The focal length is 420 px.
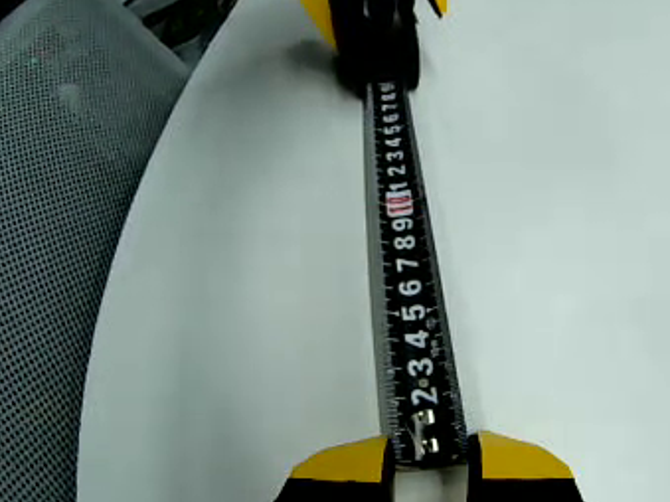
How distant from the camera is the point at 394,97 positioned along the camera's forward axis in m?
0.21

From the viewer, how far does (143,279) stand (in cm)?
20.1

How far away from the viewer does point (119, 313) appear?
0.19m

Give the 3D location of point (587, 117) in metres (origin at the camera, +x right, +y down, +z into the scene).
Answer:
(0.130, -0.071, 0.182)

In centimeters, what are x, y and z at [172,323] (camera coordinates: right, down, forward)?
(-7.6, 3.3, 18.1)

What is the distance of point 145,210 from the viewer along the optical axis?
0.758 feet

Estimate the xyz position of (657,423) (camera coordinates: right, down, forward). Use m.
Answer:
(0.105, 0.062, 0.102)

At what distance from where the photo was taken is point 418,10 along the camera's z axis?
286 millimetres

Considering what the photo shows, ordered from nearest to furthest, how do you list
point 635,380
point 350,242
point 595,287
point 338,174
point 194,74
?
point 635,380 < point 595,287 < point 350,242 < point 338,174 < point 194,74

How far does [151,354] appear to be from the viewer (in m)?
0.17

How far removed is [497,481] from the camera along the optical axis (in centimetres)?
7.6

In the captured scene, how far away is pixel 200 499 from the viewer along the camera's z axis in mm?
135

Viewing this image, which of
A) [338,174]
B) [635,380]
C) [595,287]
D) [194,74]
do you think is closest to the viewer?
[635,380]

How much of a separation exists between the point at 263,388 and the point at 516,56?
23.4 cm

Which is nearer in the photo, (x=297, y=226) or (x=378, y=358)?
(x=378, y=358)

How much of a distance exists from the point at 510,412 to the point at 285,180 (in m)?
0.15

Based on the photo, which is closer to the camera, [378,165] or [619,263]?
[619,263]

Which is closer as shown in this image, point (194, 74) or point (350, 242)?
point (350, 242)

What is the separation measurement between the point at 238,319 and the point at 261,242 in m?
0.04

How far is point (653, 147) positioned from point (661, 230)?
0.05 m

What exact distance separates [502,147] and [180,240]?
0.17 meters

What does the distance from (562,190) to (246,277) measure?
14.5 cm

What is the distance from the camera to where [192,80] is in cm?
31.0
